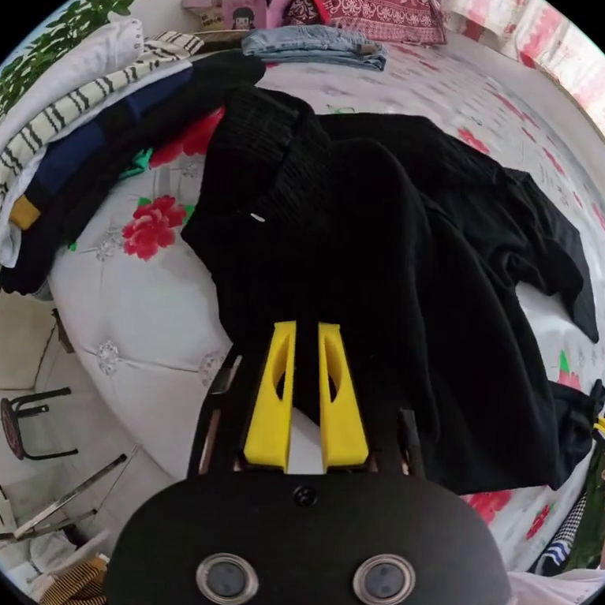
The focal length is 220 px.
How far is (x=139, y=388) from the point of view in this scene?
0.166m

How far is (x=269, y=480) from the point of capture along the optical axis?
0.045 metres

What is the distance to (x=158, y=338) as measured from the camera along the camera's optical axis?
0.180 m

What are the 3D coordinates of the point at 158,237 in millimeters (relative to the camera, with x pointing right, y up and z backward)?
(-158, 75, -211)

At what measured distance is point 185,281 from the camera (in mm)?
200

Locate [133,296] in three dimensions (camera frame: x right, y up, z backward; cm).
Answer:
(-17.2, 1.0, -19.0)

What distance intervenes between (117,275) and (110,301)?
0.029 m

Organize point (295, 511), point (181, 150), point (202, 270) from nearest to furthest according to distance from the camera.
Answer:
point (295, 511) < point (202, 270) < point (181, 150)

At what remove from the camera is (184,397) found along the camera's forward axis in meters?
0.168

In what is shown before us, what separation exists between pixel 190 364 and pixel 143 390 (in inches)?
2.29

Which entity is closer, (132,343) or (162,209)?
(132,343)

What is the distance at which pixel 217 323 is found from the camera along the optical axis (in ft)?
0.620

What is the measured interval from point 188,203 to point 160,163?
108 mm

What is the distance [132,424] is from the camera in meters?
0.158

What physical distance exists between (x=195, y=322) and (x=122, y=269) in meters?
0.114

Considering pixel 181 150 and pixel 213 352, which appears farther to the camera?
pixel 181 150

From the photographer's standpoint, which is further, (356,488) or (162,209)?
(162,209)

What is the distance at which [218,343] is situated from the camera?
184 mm

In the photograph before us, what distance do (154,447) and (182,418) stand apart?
0.049 m

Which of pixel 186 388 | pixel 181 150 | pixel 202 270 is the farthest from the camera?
pixel 181 150

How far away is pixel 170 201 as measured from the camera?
8.88 inches

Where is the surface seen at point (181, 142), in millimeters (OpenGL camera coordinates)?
(-177, 239, -253)

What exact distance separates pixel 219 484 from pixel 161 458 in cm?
18.4
